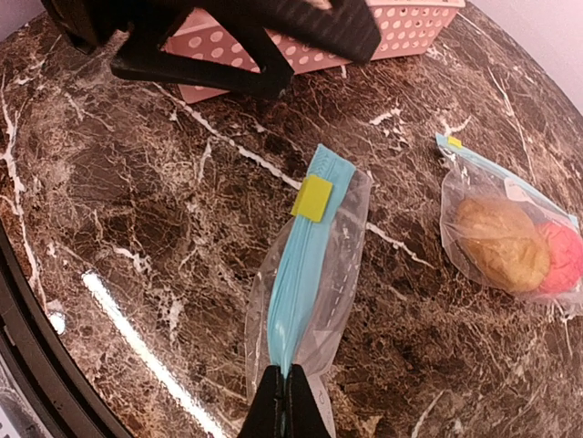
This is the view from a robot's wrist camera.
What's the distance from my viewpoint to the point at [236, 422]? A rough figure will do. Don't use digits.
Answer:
Seventeen centimetres.
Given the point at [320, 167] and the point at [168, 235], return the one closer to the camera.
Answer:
The point at [320, 167].
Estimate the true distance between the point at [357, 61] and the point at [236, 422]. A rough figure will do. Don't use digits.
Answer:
Twenty centimetres.
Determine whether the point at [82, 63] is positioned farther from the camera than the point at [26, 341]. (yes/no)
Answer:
Yes.
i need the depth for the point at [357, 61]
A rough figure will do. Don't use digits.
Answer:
Eight centimetres.
